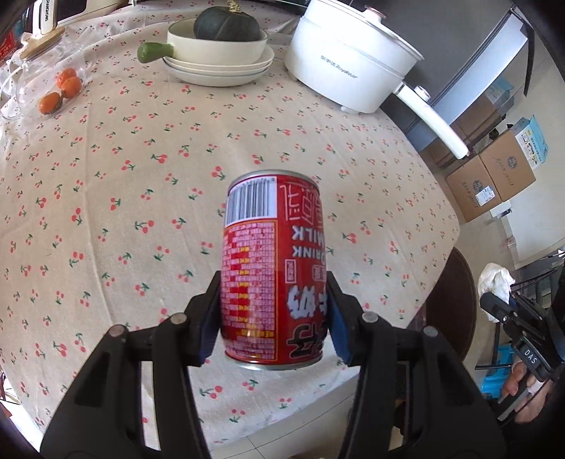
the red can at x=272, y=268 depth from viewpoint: 8 cm
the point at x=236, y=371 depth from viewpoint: 14 cm
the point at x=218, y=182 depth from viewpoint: 20 cm
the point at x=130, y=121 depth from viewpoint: 20 cm
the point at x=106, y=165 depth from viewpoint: 17 cm
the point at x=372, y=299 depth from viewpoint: 19 cm
